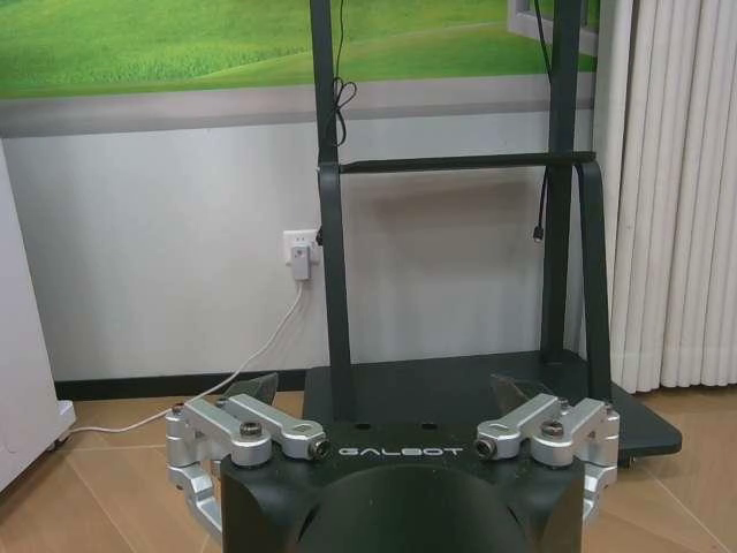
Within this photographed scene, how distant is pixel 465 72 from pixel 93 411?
123.9 centimetres

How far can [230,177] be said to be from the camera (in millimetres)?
1080

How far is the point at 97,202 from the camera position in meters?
1.084

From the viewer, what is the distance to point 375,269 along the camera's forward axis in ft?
3.754

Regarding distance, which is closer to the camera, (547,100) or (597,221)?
(597,221)

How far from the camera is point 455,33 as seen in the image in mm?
1019

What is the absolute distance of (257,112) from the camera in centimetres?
104.6

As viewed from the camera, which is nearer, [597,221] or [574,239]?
[597,221]

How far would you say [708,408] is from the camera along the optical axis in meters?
1.039

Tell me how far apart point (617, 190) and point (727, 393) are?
58.9 centimetres

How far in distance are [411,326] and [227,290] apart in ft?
1.585

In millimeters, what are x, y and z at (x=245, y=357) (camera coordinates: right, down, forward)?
(-308, 200, 1189)

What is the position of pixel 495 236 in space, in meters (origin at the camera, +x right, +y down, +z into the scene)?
(0.336, -0.114, 1.134)

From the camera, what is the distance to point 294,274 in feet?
3.649

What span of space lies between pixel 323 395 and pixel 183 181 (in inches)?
23.88

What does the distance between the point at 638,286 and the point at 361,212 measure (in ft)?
2.174

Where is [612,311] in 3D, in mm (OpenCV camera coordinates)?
(580, 68, 1039)

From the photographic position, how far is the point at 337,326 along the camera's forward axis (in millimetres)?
855

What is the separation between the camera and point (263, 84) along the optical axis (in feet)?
3.386

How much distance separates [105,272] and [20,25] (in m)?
0.569
